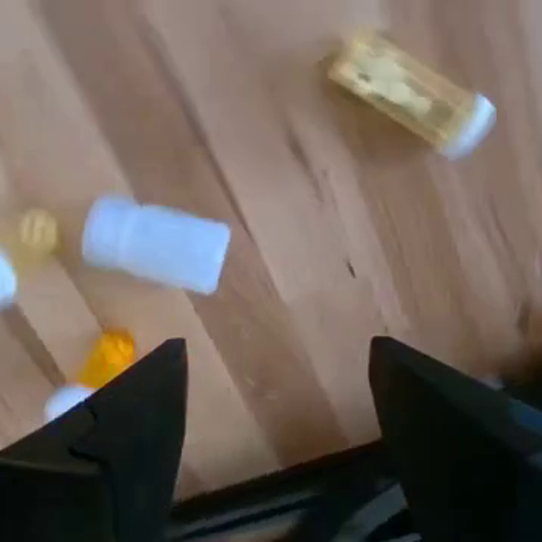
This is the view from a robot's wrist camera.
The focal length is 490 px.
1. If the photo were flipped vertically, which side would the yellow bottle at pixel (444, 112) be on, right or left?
Right.
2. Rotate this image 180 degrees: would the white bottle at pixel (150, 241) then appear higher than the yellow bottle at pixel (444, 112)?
Yes.
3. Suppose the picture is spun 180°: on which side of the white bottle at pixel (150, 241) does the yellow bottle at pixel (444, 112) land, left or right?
Left.
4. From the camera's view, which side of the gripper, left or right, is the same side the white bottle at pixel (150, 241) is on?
Left.
